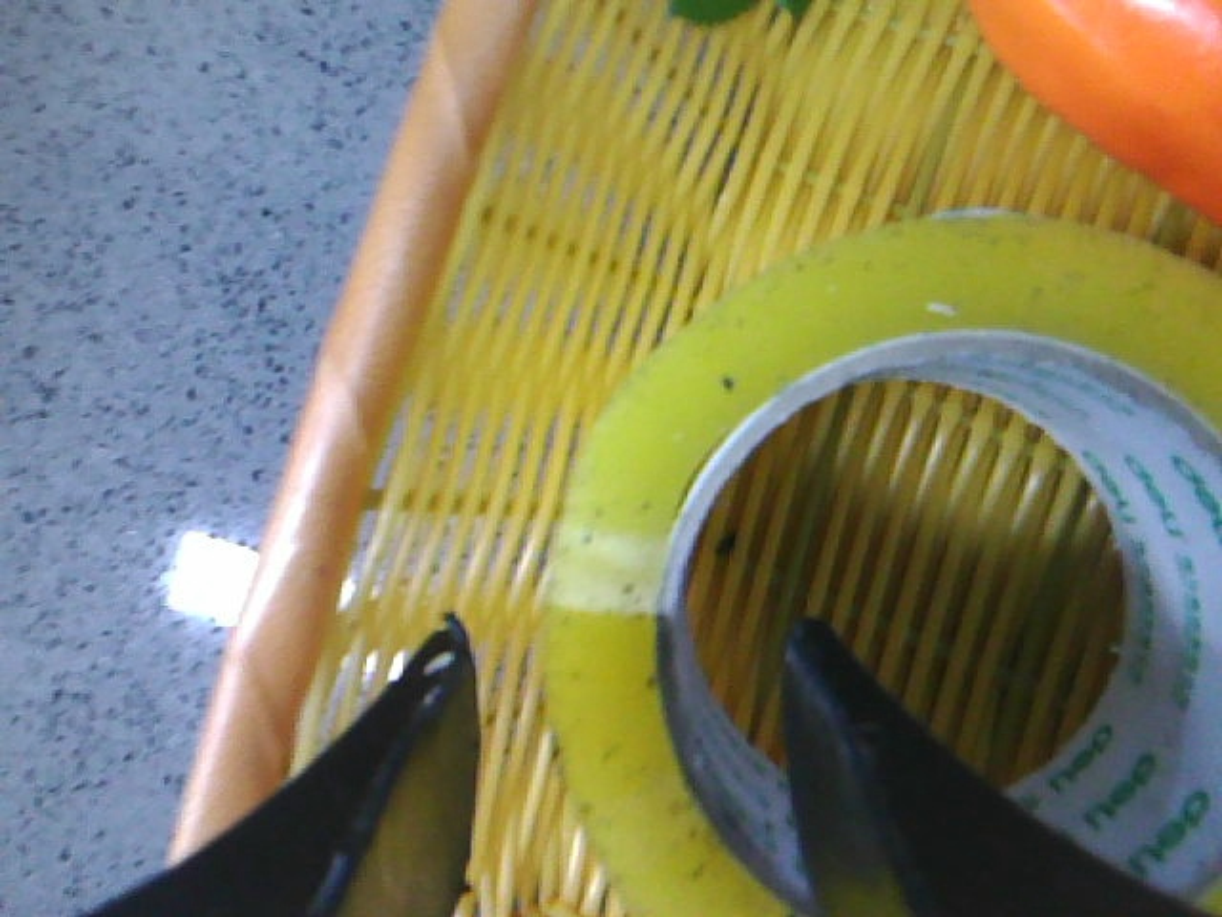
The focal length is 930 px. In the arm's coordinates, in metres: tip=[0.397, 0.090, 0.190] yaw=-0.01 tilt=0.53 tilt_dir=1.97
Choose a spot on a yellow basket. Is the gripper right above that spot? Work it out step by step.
Yellow basket: pixel (608, 161)
Going straight down, the gripper lands at: (637, 683)
Offset right in the image ~ -0.008 m
Offset up in the image ~ 0.084 m
Image right, in the arm's axes = (cos(yaw), sin(yaw)) = (cos(-0.01), sin(-0.01)) = (1.000, -0.010)
Image up, in the arm's axes = (-sin(yaw), cos(yaw)) = (0.010, 1.000)
Move = offset right * image right + offset up * image up = -0.008 * (1.000, -0.010) + 0.084 * (0.010, 1.000) = (-0.007, 0.084) m
Goal = tip + move = (0.397, 0.090) + (-0.007, 0.084) = (0.390, 0.174) m
Distance to move = sqrt((-0.007)**2 + 0.084**2) = 0.084 m
Lined up (within 0.02 m)? 0.084 >= 0.02, so no
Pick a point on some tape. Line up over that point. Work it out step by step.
Tape: pixel (1079, 325)
Going straight down, the gripper lands at: (637, 683)
Offset right in the image ~ 0.060 m
Offset up in the image ~ 0.046 m
Image right, in the arm's axes = (cos(yaw), sin(yaw)) = (cos(-0.01), sin(-0.01)) = (1.000, -0.010)
Image up, in the arm's axes = (-sin(yaw), cos(yaw)) = (0.010, 1.000)
Move = offset right * image right + offset up * image up = 0.060 * (1.000, -0.010) + 0.046 * (0.010, 1.000) = (0.060, 0.045) m
Goal = tip + move = (0.397, 0.090) + (0.060, 0.045) = (0.457, 0.135) m
Distance to move = sqrt(0.060**2 + 0.045**2) = 0.075 m
Lined up before the move (within 0.02 m)? 0.075 >= 0.02, so no
